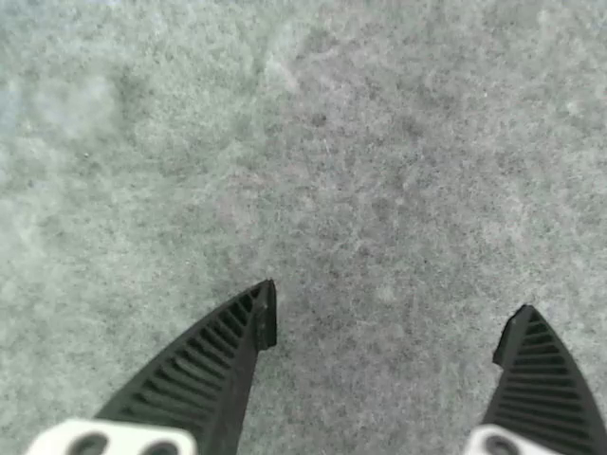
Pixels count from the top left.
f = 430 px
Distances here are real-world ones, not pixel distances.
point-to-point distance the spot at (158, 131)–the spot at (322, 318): 0.078 m
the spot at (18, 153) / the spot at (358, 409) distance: 0.129 m
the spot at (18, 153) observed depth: 0.128 m
